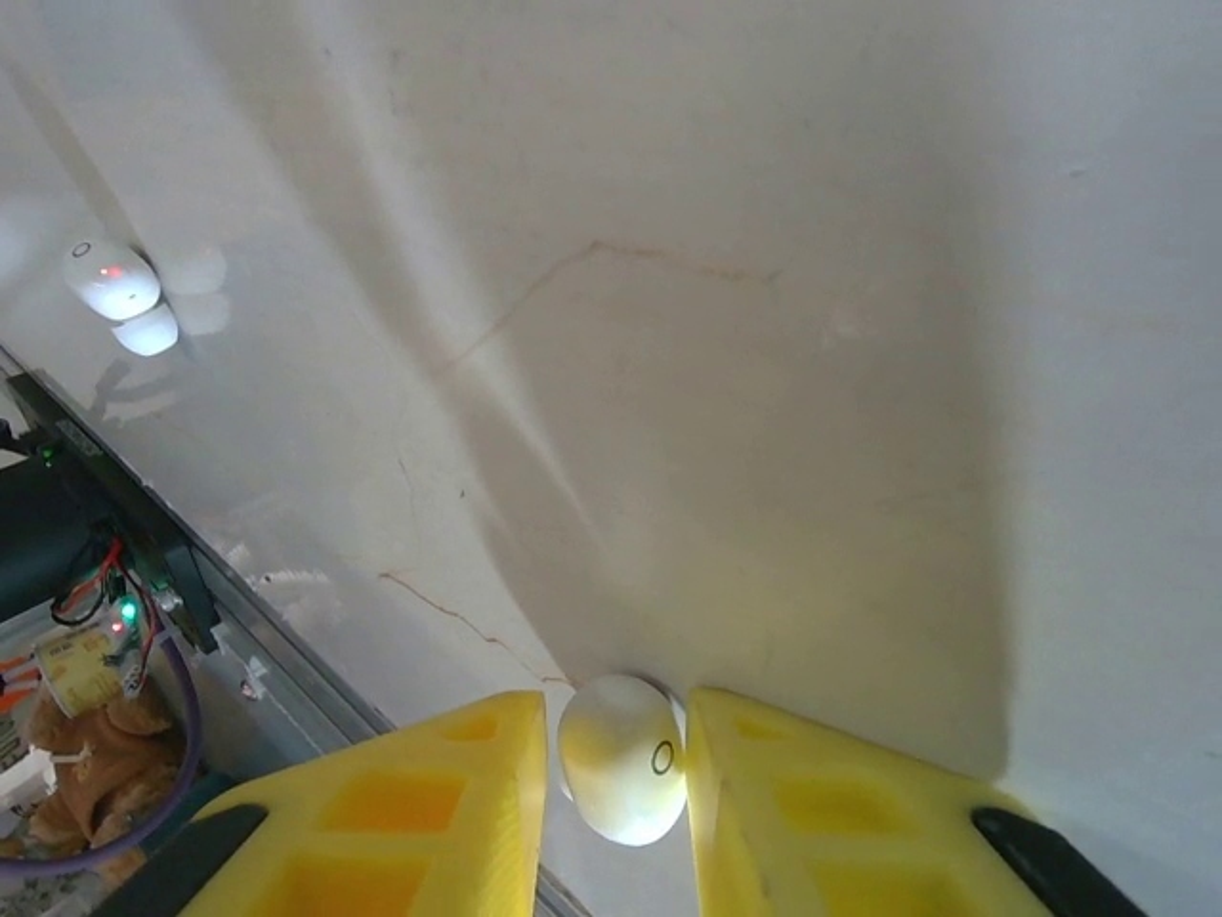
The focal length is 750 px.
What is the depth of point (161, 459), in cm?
25.1
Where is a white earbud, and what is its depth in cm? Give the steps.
Location: (621, 765)
Edges: (618, 674), (625, 842)
Apparent size = sqrt((625 - 618)**2 + (842 - 674)**2) = 168 px
Physical size ~ 2.0 cm
Depth = focal length * physical size / apparent size = 750 * 2.0 / 168 = 8.9 cm
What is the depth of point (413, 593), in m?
0.142
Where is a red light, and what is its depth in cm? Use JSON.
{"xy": [111, 279], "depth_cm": 15.5}
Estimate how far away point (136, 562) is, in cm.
34.3
